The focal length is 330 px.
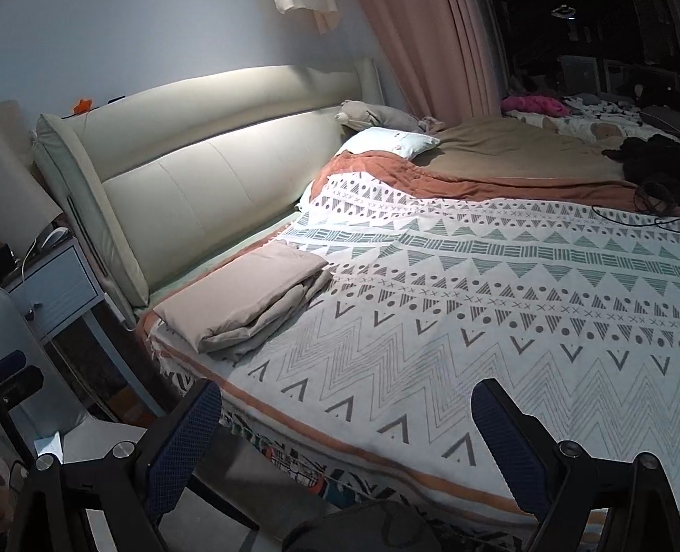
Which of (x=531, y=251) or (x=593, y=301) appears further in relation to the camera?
(x=531, y=251)

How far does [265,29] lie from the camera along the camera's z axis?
1408 millimetres

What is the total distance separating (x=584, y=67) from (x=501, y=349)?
248.2 cm

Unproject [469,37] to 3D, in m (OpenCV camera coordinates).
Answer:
(0.644, -1.233, 1.294)

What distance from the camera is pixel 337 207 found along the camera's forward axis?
1172 millimetres

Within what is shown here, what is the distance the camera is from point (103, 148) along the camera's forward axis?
0.855m

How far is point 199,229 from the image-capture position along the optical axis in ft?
3.693

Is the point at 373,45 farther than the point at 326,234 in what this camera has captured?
Yes

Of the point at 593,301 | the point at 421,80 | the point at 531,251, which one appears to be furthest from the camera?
the point at 421,80

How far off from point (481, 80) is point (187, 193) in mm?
1491

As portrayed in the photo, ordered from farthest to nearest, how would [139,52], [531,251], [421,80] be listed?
[421,80] > [139,52] > [531,251]

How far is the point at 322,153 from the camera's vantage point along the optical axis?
1.559m

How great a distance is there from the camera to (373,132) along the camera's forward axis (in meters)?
1.398

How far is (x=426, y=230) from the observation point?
3.006 ft

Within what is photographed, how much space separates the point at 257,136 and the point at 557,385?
1.359 m

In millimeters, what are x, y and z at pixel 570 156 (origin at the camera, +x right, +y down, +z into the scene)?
(936, -511, 1073)

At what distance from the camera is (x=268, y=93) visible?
1.339 meters

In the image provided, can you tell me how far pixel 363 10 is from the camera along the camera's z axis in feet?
5.022

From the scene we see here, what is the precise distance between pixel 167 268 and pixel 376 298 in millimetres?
784

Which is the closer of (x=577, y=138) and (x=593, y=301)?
(x=593, y=301)

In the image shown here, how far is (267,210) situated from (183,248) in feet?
1.347

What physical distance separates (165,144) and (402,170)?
0.903 metres

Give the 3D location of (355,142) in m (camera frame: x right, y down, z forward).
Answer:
(0.064, -0.582, 1.381)
